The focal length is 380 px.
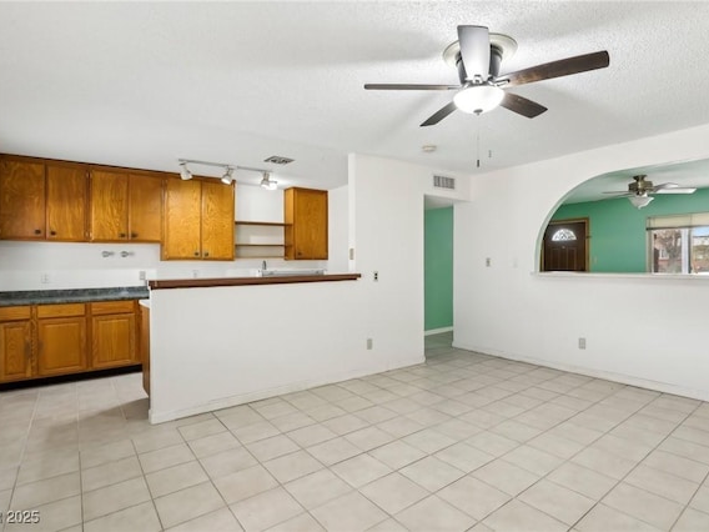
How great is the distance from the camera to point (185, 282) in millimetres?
3167

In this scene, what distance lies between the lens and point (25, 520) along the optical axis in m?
1.90

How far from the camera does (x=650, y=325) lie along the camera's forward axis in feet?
11.9

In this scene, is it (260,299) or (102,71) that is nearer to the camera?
(102,71)

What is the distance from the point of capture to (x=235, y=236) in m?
5.70

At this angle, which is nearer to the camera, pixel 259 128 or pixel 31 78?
pixel 31 78

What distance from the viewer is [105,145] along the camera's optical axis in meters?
3.81

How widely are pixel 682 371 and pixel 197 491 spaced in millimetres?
4143

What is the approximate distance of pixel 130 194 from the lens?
4710 millimetres

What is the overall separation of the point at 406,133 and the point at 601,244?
5353 mm

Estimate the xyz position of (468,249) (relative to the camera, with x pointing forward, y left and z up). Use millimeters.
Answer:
(5260, -1604, 236)

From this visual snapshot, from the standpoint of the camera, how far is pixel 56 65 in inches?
89.1

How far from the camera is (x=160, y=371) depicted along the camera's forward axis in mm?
3099

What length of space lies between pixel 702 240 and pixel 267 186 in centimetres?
664

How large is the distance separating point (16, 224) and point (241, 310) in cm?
272

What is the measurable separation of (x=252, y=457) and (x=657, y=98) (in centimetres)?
369

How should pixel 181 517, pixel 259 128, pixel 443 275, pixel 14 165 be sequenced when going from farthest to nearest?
1. pixel 443 275
2. pixel 14 165
3. pixel 259 128
4. pixel 181 517

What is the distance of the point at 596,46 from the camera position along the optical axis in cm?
200

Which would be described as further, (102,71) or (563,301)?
(563,301)

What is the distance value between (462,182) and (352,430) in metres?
3.58

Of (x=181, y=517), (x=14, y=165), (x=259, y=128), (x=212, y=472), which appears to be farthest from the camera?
(x=14, y=165)

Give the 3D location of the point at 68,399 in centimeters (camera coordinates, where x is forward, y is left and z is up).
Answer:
(364, 265, -123)

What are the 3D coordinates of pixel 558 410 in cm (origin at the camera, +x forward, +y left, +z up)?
(313, -172, -121)
